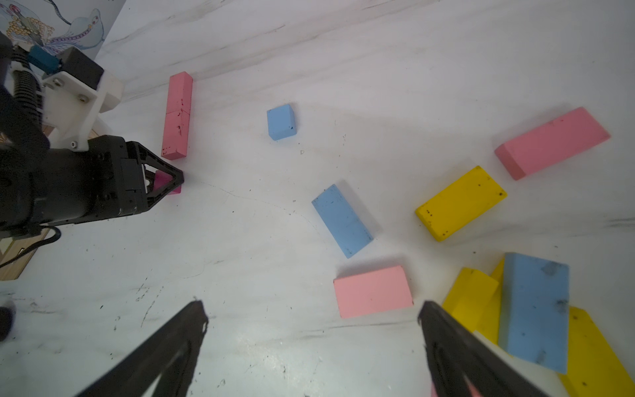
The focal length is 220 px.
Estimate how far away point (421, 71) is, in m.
0.23
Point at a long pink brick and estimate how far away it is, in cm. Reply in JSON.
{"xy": [551, 142], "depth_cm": 17.3}
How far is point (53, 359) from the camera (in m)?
0.28
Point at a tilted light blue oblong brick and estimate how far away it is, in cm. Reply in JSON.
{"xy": [534, 309], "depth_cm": 14.1}
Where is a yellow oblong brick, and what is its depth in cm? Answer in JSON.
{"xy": [460, 202], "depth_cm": 18.1}
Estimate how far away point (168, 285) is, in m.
0.26
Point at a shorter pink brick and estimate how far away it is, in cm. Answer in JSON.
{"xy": [372, 291], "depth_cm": 18.5}
